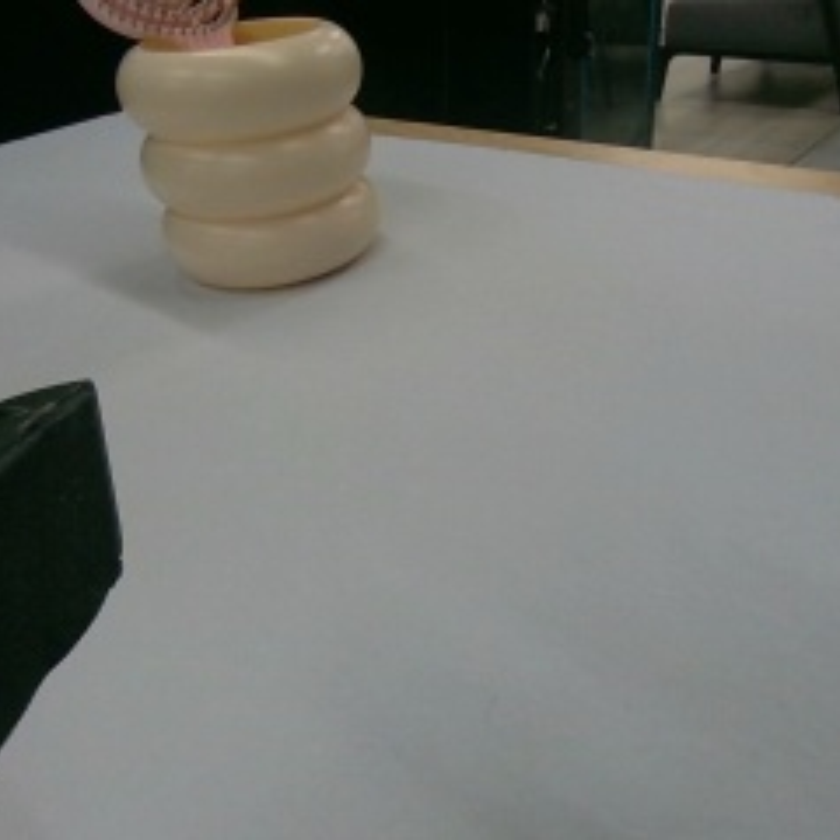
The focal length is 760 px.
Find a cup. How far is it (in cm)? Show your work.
Position in the image: (246, 155)
Endpoints: (141, 166), (370, 133)
Size in the image = sqrt((370 - 141)^2 + (166 - 133)^2) = 231 px
Actual size ≈ 9.9 cm
Depth = focal length * actual size / size in the image = 760 * 9.9 / 231 = 32.6 cm
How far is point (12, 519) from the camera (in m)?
0.071
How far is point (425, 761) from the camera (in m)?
0.151
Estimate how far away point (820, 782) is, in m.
0.139
